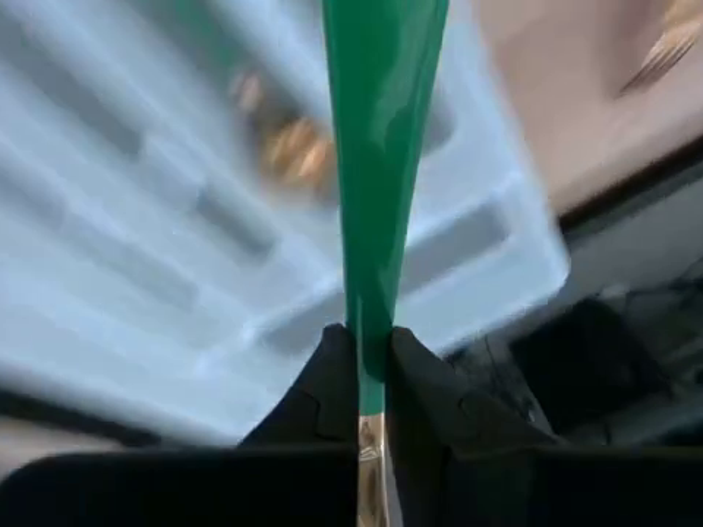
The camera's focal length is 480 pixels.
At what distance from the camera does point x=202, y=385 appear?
353 millimeters

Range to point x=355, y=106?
74 millimeters

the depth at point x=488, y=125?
237 millimeters

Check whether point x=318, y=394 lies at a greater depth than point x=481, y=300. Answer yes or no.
no

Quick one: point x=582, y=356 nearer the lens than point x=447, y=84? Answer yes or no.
no

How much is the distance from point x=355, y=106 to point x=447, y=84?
169 millimeters

